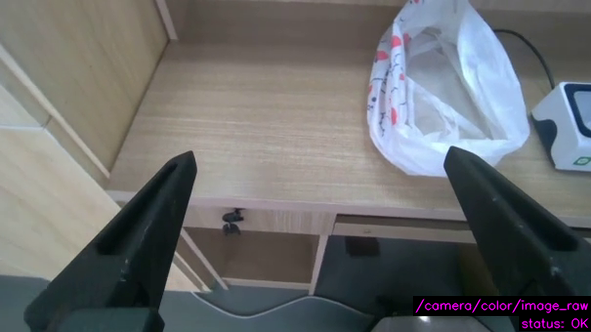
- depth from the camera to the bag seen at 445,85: 53.1 cm.
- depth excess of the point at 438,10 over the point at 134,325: 48.7 cm.
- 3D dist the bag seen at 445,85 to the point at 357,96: 14.7 cm.
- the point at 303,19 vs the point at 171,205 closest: The point at 171,205.
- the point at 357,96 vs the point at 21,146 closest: The point at 21,146.
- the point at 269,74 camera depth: 55.0 cm.
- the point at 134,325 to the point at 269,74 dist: 52.3 cm.
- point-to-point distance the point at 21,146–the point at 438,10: 63.7 cm.
